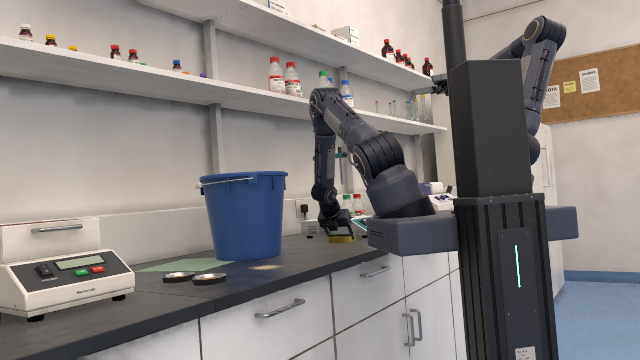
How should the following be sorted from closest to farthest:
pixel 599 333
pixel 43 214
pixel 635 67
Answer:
pixel 43 214 → pixel 599 333 → pixel 635 67

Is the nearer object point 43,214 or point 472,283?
point 472,283

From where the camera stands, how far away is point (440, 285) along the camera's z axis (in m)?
1.903

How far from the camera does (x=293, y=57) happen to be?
2.426 metres

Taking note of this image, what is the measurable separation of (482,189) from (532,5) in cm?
430.9

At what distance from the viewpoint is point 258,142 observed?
2153mm

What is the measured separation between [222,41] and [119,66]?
778 mm

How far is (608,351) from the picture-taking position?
8.586ft

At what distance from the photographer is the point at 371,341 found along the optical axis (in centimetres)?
141.3

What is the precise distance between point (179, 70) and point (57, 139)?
1.386ft

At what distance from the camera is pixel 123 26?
64.03 inches

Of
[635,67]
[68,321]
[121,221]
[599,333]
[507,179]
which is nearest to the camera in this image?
[68,321]

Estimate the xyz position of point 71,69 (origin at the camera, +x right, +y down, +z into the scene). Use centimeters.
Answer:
(-68.7, -30.6, 129.1)

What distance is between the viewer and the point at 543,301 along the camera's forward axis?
39.82 inches

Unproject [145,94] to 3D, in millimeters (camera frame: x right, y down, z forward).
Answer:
(-614, -301, 1644)

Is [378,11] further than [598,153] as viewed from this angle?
No

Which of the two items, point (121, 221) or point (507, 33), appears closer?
point (121, 221)

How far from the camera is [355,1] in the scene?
3026mm

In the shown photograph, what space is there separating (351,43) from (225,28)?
2.269 feet

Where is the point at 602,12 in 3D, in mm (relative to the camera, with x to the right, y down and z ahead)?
(2562, -1519, 4233)

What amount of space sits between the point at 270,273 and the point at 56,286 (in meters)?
0.467

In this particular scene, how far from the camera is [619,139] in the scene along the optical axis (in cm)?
417.9

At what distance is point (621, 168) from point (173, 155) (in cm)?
404.9
